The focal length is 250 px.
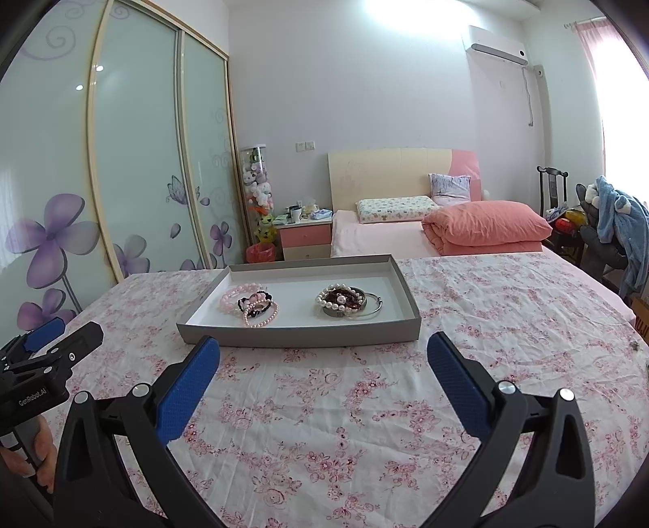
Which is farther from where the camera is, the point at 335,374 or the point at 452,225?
the point at 452,225

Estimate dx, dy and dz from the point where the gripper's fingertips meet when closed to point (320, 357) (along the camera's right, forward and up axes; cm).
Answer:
(-0.5, 15.1, -7.3)

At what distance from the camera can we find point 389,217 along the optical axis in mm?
1831

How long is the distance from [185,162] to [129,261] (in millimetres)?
800

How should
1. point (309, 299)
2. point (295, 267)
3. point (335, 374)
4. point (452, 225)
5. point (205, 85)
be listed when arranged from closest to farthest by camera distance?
1. point (335, 374)
2. point (309, 299)
3. point (295, 267)
4. point (452, 225)
5. point (205, 85)

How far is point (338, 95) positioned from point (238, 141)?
104.6 cm

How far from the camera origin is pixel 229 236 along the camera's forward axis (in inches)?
81.58

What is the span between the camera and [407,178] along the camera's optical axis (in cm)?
211.3

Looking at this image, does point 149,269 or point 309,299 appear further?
point 149,269

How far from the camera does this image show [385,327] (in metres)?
0.274

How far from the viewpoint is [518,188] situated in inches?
82.01

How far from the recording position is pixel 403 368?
246mm

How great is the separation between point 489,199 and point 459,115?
89.7 cm

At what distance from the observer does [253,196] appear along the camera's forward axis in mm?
2148

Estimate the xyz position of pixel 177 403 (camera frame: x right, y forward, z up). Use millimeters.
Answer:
(-50, 64, -47)

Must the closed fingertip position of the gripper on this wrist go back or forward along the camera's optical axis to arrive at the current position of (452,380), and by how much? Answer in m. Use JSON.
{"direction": "back", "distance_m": 0.051}

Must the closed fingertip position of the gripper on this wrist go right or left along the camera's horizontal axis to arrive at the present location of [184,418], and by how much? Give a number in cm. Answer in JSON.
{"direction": "left", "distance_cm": 5.0}

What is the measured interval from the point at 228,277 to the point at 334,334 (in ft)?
0.953

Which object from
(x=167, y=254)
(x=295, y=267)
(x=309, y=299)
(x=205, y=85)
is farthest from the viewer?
(x=205, y=85)

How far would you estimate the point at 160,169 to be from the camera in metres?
1.182

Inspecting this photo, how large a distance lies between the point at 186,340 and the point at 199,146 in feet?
5.729

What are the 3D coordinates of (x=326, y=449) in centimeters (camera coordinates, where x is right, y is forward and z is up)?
(0.2, 16.8, -15.6)

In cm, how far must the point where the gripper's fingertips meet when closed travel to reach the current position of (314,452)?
12.7

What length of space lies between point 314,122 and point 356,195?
0.797m

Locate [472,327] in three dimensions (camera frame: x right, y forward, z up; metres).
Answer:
(0.197, 0.284, -0.085)

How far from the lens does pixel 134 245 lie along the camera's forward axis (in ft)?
3.254

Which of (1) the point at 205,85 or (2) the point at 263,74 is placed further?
(2) the point at 263,74
